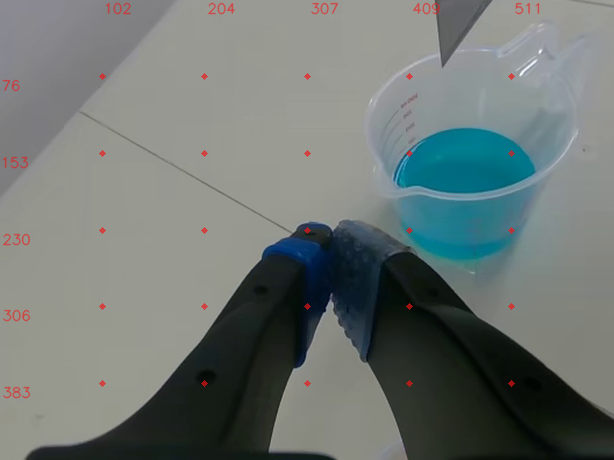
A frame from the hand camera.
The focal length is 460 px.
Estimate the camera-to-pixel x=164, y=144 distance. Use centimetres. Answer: 38.6
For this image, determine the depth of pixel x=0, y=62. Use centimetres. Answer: 48.5
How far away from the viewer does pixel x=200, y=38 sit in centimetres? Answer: 43.5
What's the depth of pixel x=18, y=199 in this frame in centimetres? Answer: 40.9
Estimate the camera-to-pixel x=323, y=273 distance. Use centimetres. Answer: 10.6
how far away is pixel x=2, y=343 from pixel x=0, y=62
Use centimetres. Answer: 32.5
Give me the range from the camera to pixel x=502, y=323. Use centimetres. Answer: 25.1
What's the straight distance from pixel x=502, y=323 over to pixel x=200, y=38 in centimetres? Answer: 36.4
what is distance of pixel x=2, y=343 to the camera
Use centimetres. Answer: 34.2
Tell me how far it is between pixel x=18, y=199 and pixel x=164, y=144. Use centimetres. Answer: 15.3
